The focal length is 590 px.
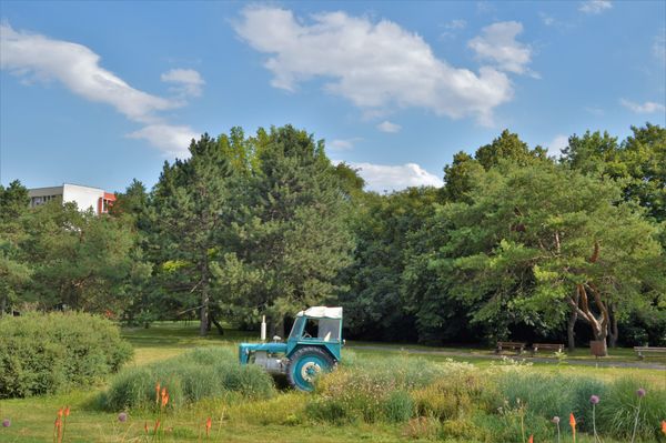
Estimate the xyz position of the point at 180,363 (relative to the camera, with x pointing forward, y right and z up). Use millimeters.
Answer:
(11789, -3062, -2850)

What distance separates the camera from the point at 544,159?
29.5 m

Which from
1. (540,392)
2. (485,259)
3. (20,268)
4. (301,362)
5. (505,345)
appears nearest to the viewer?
(540,392)

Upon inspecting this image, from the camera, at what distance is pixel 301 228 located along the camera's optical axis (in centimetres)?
2730

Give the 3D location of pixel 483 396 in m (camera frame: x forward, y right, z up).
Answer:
(8.91, 2.28, -2.66)

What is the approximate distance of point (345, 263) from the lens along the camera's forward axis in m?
29.5

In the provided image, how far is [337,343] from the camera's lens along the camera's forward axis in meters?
12.8

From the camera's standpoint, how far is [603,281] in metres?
21.2

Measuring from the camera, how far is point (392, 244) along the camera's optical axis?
107ft

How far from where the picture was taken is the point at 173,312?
32.0 meters

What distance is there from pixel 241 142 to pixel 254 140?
1197mm

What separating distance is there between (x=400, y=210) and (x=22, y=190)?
127ft

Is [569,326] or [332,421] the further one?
[569,326]

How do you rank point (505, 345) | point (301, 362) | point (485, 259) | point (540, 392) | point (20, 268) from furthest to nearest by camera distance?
point (20, 268), point (505, 345), point (485, 259), point (301, 362), point (540, 392)

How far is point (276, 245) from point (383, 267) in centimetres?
725

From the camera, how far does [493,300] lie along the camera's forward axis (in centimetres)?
2167

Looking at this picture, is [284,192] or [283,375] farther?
[284,192]

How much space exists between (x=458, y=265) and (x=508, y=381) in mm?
12277

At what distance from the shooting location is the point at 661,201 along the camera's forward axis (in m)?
26.8

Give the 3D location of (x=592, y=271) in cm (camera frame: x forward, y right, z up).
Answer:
(2023, 892, -172)

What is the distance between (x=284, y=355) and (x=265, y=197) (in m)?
16.8

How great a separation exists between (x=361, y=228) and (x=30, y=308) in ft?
59.9

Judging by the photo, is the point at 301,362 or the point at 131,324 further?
the point at 131,324
